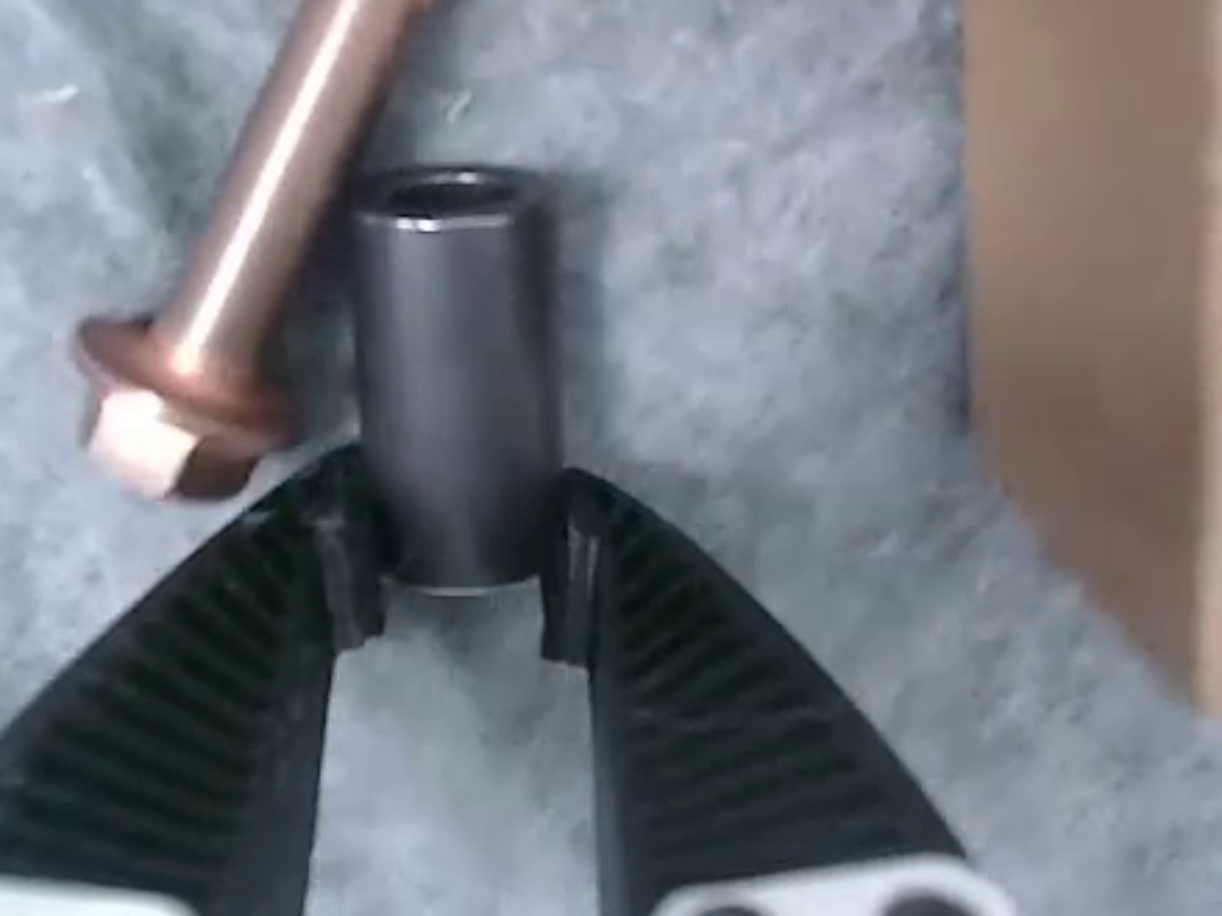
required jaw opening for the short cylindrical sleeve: 1.8 centimeters
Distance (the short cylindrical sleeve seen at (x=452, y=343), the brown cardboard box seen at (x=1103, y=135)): 5.2 centimeters
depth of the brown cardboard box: 8.8 centimeters
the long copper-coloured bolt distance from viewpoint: 10.3 centimeters
